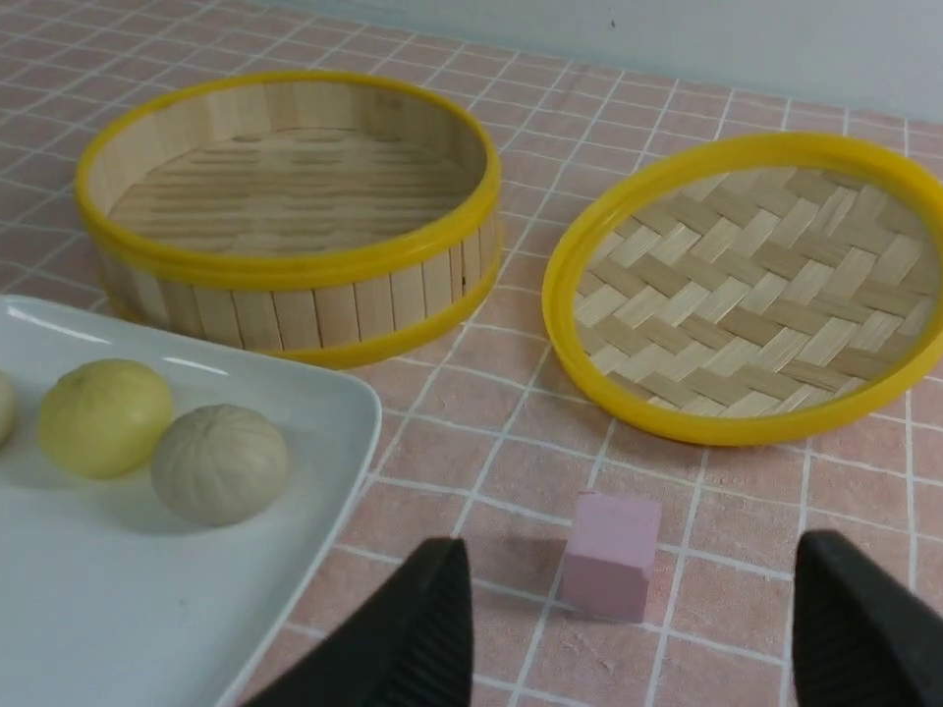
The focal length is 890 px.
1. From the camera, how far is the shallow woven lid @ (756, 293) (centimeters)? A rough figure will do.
about 49 cm
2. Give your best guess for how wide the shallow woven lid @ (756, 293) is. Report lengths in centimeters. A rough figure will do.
about 19 cm
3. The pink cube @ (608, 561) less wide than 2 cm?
no
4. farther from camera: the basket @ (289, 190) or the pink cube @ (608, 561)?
the basket
